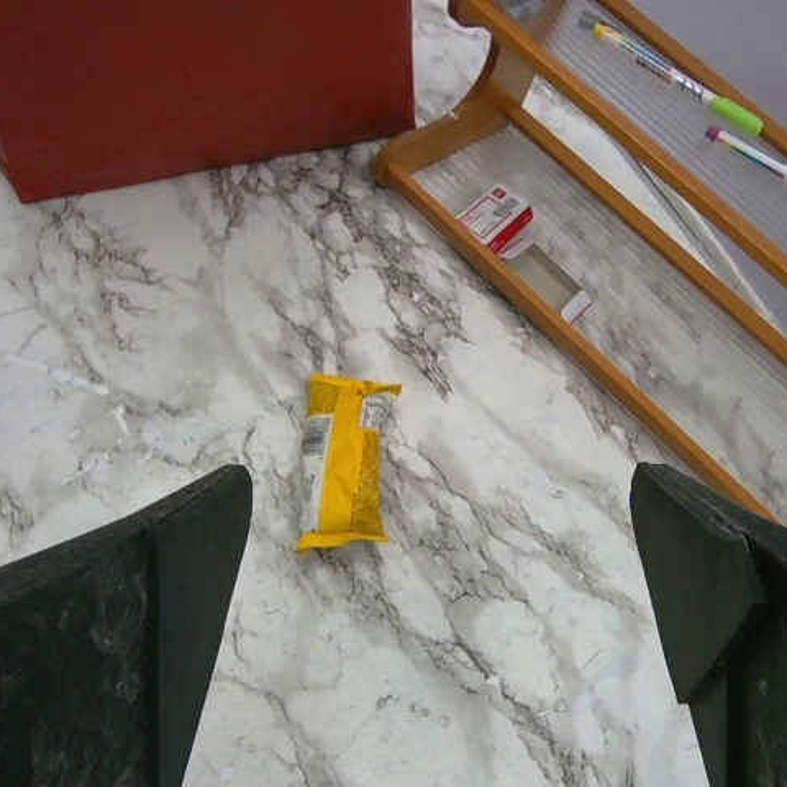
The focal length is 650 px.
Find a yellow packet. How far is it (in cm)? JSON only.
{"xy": [348, 409], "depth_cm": 40.8}
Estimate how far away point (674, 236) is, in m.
0.633
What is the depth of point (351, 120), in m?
0.529
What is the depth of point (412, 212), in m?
0.544
